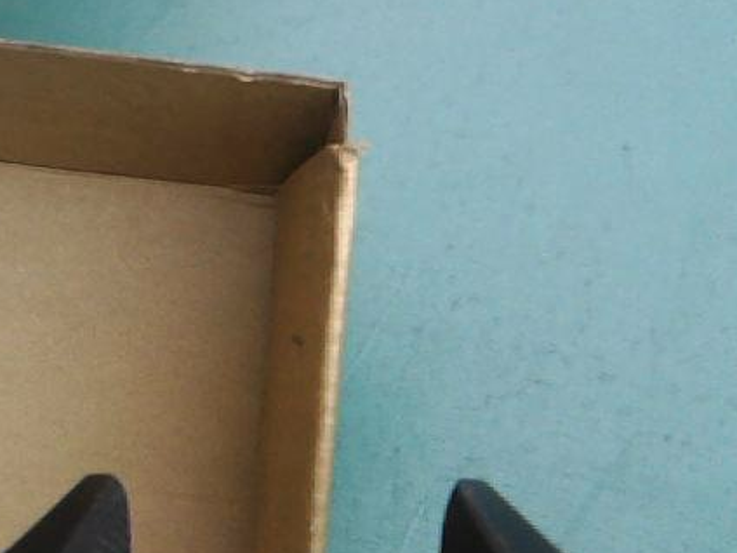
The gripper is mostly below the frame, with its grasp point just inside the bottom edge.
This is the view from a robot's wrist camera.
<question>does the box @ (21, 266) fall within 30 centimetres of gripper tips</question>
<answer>Yes</answer>
